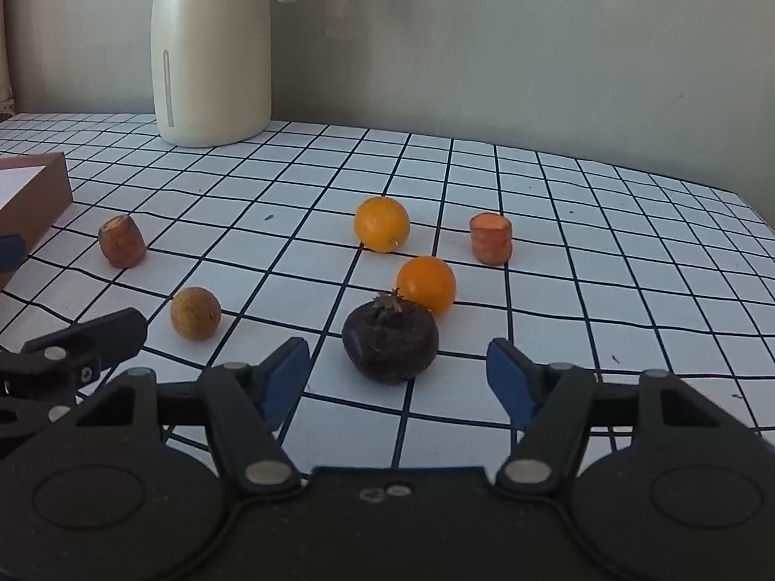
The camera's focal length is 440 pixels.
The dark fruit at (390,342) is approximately 4 centimetres in width.
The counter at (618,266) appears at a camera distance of 28 centimetres.
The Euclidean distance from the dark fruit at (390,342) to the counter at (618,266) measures 19 centimetres.
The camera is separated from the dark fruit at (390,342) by 18 centimetres.
